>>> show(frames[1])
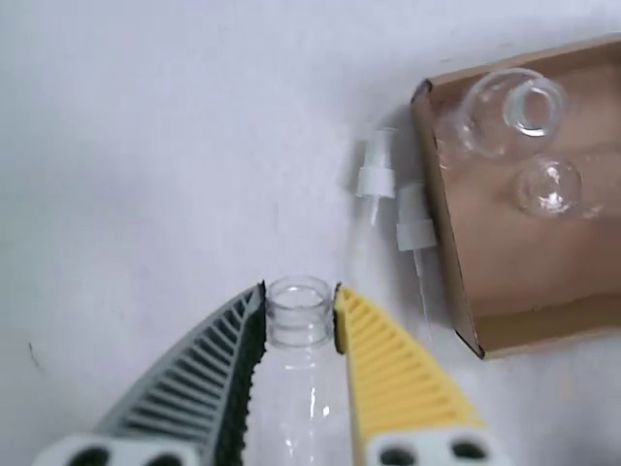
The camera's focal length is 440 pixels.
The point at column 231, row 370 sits 9.7 centimeters from the camera.
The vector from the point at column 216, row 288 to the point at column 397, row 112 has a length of 16.3 centimeters.
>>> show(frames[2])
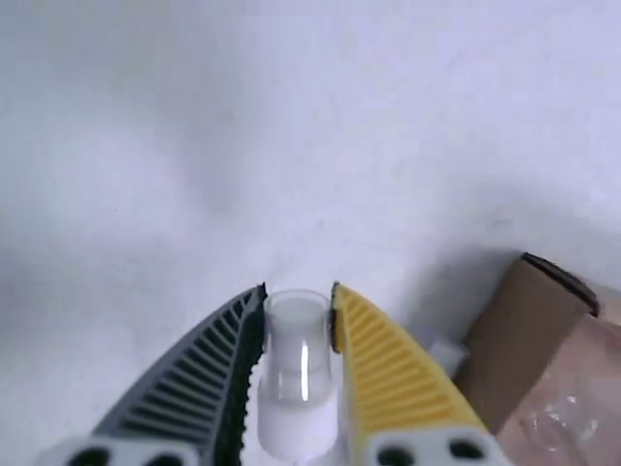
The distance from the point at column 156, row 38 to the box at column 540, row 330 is 17.7 centimeters.
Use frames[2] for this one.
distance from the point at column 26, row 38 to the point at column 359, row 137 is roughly 12.1 centimeters
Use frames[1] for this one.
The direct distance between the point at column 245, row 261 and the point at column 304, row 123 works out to 9.7 centimeters.
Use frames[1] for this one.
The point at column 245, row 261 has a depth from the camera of 28.4 centimeters.
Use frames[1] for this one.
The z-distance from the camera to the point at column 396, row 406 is 9.0 centimeters.
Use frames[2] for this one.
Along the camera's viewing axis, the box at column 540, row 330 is 17.0 centimeters out.
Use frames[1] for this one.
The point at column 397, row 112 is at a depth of 27.9 centimeters.
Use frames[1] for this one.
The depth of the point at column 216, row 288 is 28.5 centimeters.
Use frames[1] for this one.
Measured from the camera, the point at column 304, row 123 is 28.1 centimeters away.
